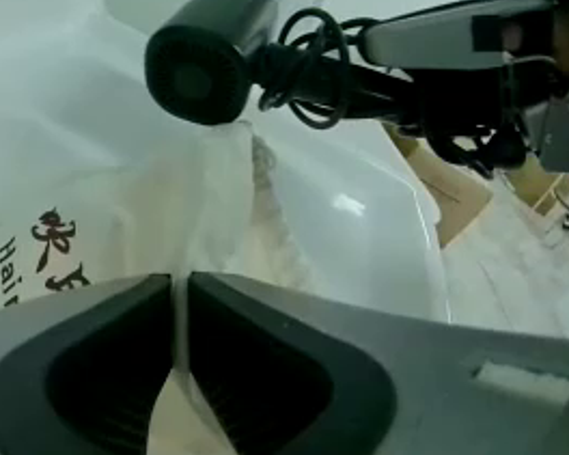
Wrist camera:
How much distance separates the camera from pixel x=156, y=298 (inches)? 3.9 inches
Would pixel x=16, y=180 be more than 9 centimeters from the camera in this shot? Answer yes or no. Yes
